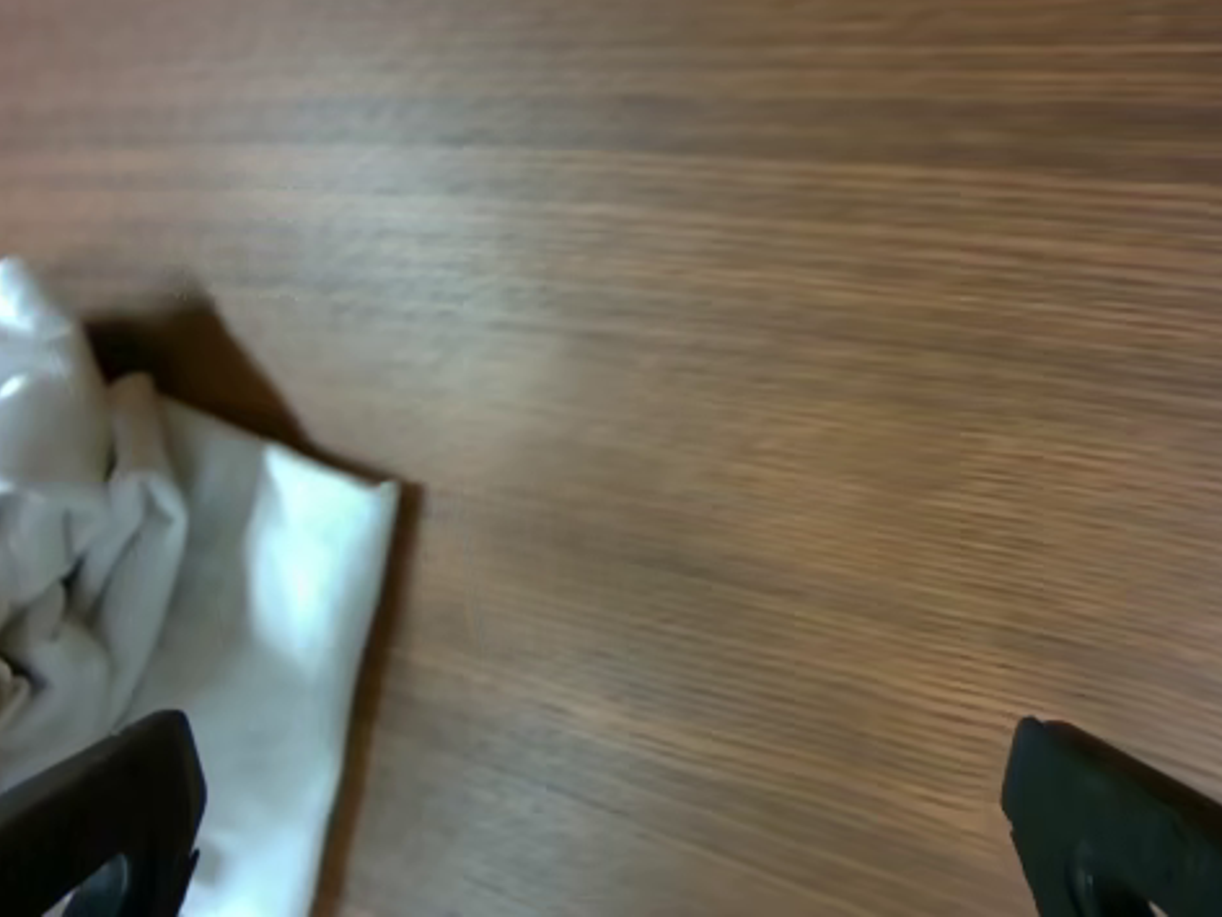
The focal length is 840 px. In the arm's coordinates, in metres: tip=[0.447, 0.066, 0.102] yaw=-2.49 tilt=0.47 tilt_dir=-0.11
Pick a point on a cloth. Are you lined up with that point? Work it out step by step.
Cloth: pixel (16, 485)
Going straight down, the gripper lands at: (786, 549)
Error right in the image ≈ -0.189 m
Error up in the image ≈ 0.012 m
Image right, in the arm's axes = (cos(yaw), sin(yaw)) = (cos(-2.49), sin(-2.49)) = (-0.795, -0.606)
Image up, in the arm's axes = (-sin(yaw), cos(yaw)) = (0.606, -0.795)
Move = error right · image right + error up · image up = -0.189 · (-0.795, -0.606) + 0.012 · (0.606, -0.795) = (0.158, 0.105) m
Target = tip + move = (0.447, 0.066) + (0.158, 0.105) = (0.605, 0.171) m
Distance to move = √(0.158² + 0.105²) = 0.190 m
Lined up (within 0.02 m)? 0.190 ≥ 0.02, so no
